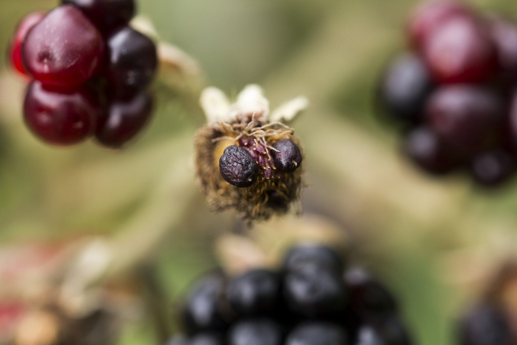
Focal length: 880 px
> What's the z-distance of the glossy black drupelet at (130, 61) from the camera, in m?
0.079 metres
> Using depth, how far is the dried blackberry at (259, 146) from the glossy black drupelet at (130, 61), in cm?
1.5 centimetres
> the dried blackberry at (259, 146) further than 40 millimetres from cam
yep
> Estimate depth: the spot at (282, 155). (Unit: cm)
7.1 centimetres
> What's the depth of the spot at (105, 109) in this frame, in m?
0.082 metres
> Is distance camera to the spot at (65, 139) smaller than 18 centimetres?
yep
